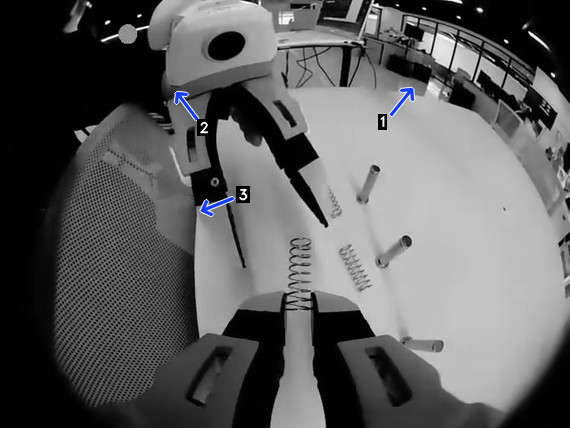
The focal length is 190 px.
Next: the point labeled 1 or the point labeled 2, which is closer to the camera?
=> point labeled 2
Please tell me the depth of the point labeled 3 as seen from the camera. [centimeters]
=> 11.1
